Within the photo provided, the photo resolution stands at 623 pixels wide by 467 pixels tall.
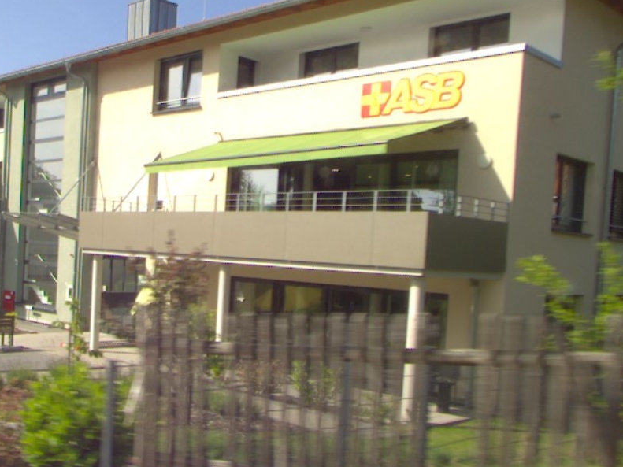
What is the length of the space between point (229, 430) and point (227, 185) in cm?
1015

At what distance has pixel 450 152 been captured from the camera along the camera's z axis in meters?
17.5

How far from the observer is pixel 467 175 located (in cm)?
1696

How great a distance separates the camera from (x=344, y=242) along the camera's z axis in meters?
14.9

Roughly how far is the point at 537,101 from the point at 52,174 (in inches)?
740

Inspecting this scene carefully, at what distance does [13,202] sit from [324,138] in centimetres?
1433

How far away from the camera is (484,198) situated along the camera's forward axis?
16712mm

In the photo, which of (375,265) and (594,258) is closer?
(375,265)

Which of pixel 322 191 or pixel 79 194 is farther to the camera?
pixel 322 191

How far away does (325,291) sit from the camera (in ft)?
63.7

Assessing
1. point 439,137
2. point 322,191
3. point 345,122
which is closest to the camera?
point 439,137

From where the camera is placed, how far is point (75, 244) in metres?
24.7

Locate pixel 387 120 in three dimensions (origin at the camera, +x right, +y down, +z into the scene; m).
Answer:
(1.58, -2.41, 18.21)

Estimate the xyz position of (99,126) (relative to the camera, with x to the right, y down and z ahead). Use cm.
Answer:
(-688, -341, 2474)

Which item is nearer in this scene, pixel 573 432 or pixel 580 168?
pixel 573 432

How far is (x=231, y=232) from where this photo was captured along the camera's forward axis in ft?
54.8

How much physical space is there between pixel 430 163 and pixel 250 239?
575cm

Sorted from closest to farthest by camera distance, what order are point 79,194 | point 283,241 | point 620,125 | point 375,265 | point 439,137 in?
point 375,265 → point 283,241 → point 439,137 → point 620,125 → point 79,194

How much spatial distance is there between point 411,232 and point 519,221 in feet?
11.5

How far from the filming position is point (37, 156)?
28647 mm

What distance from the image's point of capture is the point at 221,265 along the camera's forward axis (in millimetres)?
17170

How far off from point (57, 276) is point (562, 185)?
1546 cm

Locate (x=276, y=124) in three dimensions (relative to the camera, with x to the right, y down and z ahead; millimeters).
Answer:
(-956, -2669, 20145)
